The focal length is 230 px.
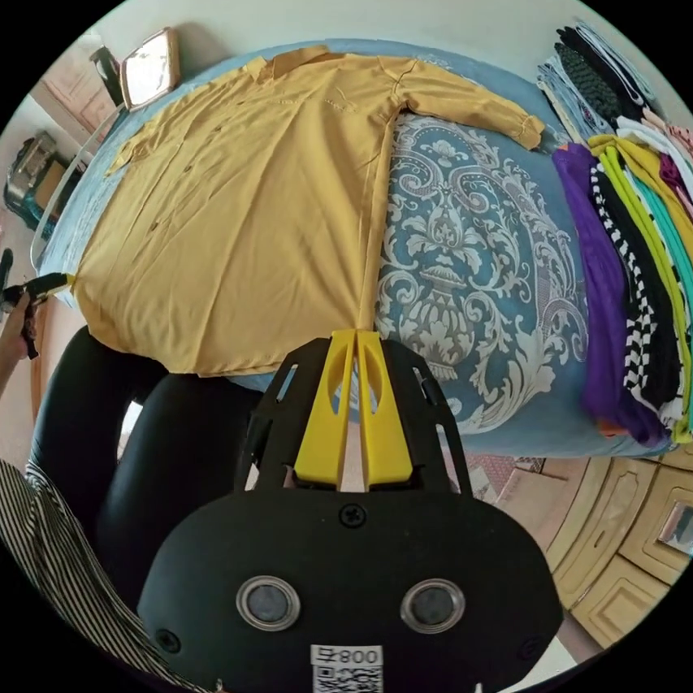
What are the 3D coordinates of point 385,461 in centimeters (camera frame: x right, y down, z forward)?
(1.1, 3.5, 6.3)

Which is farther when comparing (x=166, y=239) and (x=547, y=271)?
(x=166, y=239)

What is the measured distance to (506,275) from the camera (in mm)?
224

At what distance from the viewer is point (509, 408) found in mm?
211

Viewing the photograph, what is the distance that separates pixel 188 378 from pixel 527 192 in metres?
0.553

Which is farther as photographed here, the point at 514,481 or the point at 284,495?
the point at 514,481

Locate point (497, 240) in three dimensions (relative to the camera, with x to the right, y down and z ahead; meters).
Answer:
(0.193, -0.135, 0.232)

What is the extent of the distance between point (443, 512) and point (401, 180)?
0.338 m

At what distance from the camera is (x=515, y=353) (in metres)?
0.213

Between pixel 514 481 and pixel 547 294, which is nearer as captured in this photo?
pixel 547 294

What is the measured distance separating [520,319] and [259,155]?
450 millimetres

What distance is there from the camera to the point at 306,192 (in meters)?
0.260

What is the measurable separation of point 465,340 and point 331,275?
161 millimetres

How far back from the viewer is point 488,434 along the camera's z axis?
0.222 m

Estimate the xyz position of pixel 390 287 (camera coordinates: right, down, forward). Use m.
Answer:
(0.046, -0.063, 0.234)

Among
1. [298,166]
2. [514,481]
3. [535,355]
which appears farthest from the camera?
[514,481]

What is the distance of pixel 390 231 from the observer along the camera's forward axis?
242 millimetres

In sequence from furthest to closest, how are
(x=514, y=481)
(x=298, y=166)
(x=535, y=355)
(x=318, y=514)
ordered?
(x=514, y=481), (x=298, y=166), (x=535, y=355), (x=318, y=514)

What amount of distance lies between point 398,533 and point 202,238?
14.45 inches

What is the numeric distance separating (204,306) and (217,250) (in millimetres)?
78

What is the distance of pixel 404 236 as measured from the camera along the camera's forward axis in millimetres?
240

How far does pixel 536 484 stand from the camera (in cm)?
63.6

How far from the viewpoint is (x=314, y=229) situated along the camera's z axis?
0.820ft
